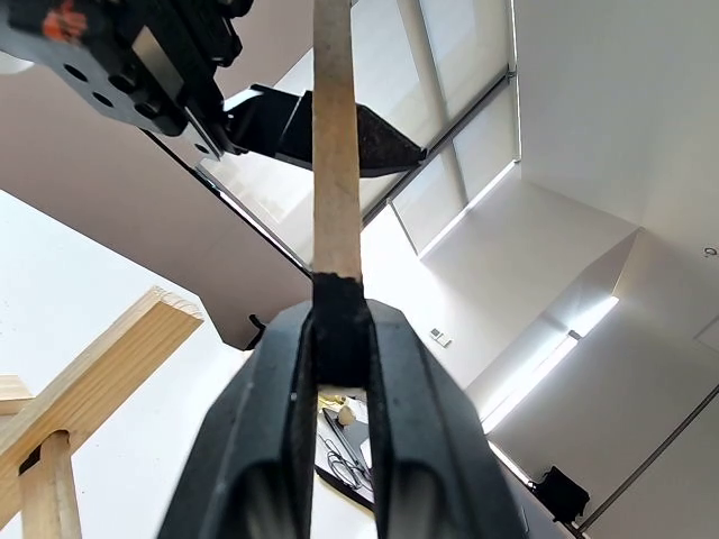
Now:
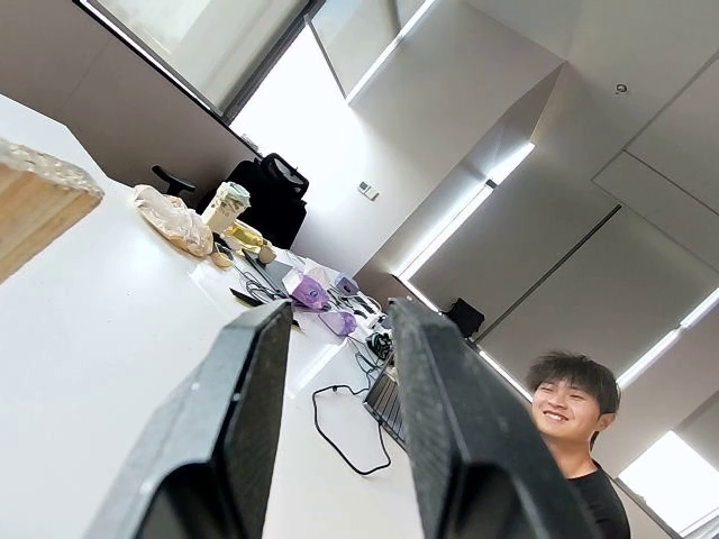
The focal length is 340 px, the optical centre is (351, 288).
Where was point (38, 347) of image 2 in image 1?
out of view
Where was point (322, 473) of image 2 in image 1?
out of view
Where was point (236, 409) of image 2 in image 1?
on the gripper
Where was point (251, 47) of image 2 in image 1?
hidden
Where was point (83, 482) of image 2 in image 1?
out of view
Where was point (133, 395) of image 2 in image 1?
out of view
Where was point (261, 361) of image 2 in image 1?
on the gripper
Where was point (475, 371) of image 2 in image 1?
on the gripper
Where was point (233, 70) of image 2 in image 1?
hidden
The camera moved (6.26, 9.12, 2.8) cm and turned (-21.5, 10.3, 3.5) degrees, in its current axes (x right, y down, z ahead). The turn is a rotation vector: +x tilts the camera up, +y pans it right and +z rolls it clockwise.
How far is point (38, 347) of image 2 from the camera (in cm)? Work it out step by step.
In image 1: out of view, so can't triangulate
Depth by eye ≈ 31.7 cm
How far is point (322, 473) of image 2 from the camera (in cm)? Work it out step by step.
In image 1: out of view, so can't triangulate
Depth by eye ≈ 47.2 cm
